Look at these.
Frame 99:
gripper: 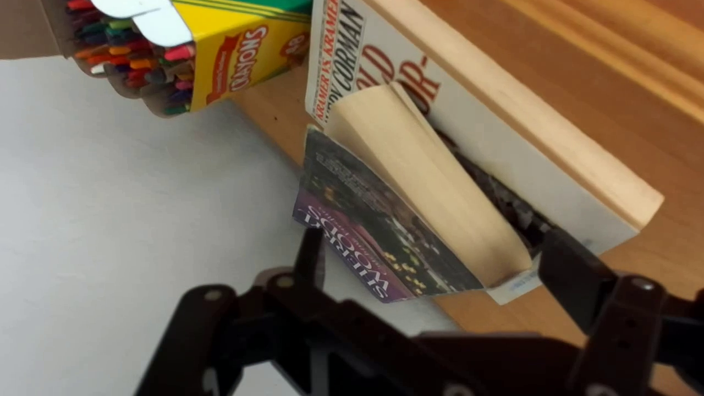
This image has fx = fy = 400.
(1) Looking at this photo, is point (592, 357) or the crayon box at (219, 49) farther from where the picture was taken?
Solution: the crayon box at (219, 49)
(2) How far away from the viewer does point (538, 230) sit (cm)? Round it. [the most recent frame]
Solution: 18 cm
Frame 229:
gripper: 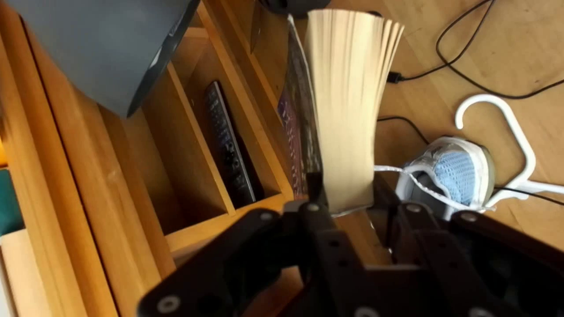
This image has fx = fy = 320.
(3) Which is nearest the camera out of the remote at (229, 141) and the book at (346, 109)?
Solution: the book
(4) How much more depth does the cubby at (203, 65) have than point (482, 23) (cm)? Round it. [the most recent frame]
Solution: 16 cm
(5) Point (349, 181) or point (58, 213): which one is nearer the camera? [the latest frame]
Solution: point (349, 181)
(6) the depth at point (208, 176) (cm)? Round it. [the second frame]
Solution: 40 cm
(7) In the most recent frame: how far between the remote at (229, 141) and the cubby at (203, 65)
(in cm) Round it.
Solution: 15 cm
